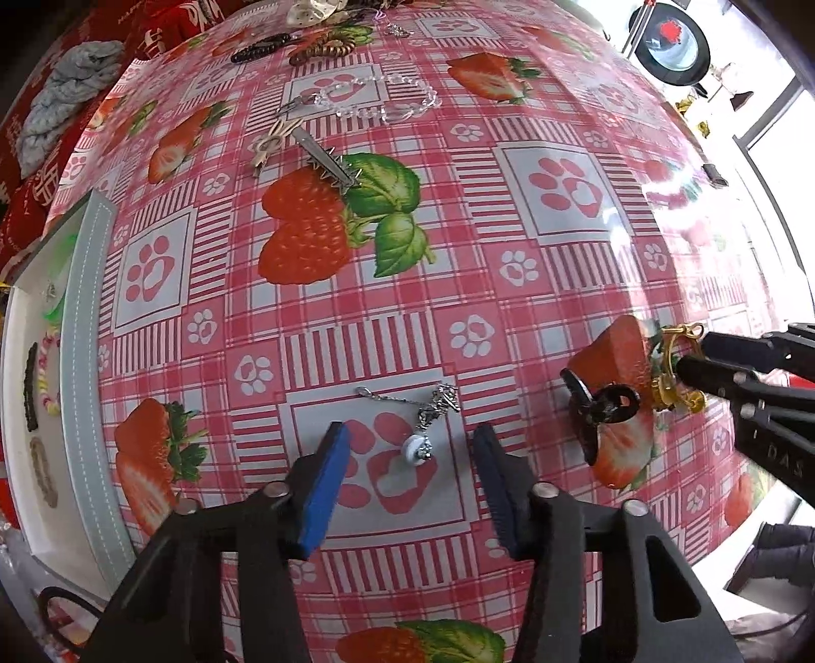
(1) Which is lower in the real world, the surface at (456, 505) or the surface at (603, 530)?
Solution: surface at (456, 505)
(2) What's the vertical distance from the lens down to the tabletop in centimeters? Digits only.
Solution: 12.8
